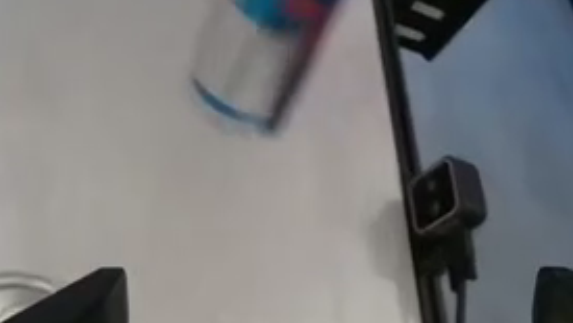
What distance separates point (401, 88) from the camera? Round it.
22 inches
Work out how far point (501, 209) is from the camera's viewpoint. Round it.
76 inches
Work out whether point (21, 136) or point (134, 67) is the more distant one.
Point (134, 67)
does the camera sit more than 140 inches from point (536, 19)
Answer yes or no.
No
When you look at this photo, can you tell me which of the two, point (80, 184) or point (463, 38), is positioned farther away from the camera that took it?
Point (463, 38)
